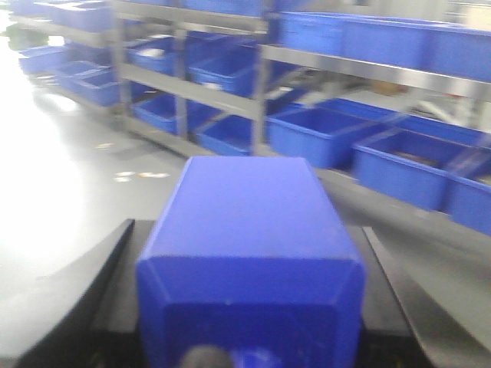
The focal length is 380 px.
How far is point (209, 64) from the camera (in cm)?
225.5
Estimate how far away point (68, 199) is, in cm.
227.2
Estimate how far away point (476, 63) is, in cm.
120.7
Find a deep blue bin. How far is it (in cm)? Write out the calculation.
Position in the image: (258, 270)
Edge pixels: (138, 262), (362, 262)
Span in the image = 362 - 138 = 224 px
Physical span ≈ 4.3 cm
Depth = focal length * physical span / span in the image = 380 * 4.3 / 224 = 7.3 cm
